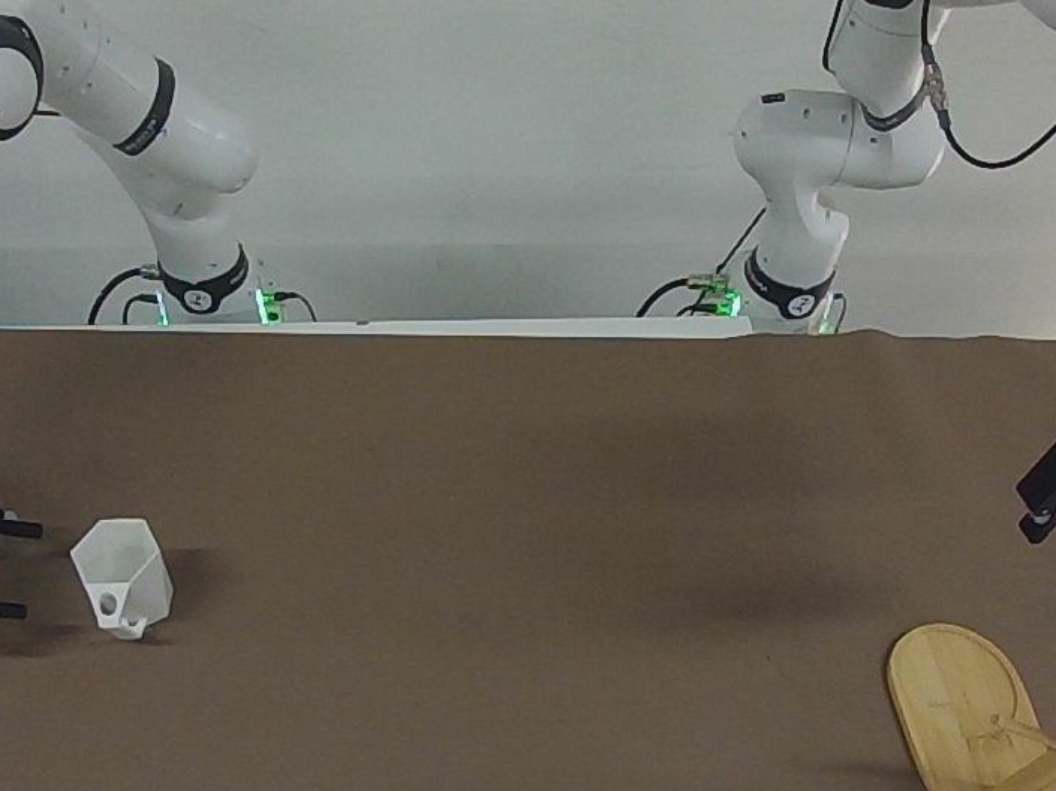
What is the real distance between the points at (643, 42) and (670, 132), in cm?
18.2
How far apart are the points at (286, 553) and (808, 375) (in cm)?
70.3
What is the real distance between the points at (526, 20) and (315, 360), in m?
0.742
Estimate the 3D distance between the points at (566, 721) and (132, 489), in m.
0.571
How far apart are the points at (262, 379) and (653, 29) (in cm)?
92.1
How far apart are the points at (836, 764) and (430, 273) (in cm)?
136.5
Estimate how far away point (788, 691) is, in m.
0.948
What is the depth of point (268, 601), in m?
0.997
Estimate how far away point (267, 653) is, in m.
0.964
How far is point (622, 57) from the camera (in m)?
1.576
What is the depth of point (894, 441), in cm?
113.6
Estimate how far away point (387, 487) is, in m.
1.094
